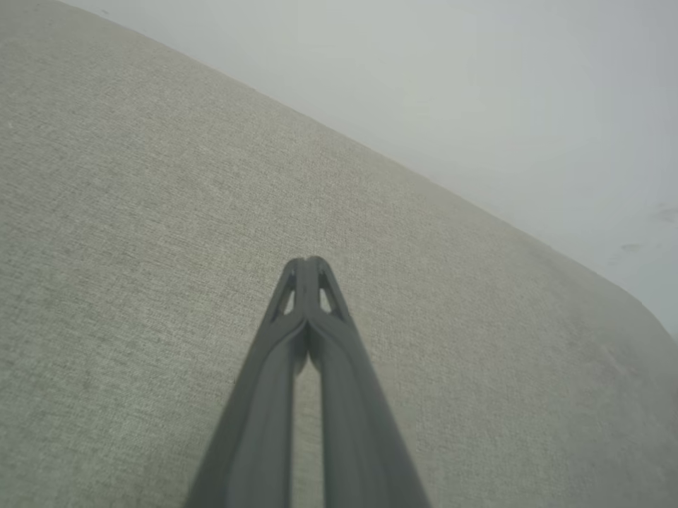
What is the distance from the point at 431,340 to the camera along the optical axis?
0.857 ft

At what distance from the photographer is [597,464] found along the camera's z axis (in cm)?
27.0

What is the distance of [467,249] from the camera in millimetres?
382

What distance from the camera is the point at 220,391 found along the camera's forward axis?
172 mm

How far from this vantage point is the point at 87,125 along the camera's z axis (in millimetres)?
235

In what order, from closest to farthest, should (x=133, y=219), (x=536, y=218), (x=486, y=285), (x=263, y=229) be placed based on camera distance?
(x=133, y=219) → (x=263, y=229) → (x=486, y=285) → (x=536, y=218)

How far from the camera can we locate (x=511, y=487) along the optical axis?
0.734 ft

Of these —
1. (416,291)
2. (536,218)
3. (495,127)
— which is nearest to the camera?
(416,291)

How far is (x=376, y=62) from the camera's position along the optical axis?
55.7 centimetres

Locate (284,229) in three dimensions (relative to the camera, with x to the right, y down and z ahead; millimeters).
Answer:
(-42, -19, 260)

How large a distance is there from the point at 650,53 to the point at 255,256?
0.685 m

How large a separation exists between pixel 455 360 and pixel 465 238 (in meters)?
0.176

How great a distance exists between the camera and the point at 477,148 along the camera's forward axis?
2.114 ft

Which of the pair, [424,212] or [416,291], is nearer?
[416,291]

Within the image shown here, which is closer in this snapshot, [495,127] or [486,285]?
[486,285]

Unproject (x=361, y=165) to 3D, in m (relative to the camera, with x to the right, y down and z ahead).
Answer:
(0.027, -0.106, 0.409)

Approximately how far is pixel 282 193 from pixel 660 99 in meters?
0.673

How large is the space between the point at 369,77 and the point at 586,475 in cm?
57.3

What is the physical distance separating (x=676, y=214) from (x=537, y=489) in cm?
76.5

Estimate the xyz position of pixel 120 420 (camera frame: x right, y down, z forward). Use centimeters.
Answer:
(-9.5, 7.3, 14.7)

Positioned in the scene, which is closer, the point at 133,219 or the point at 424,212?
the point at 133,219

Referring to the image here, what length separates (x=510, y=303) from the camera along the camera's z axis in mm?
349

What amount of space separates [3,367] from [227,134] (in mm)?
240
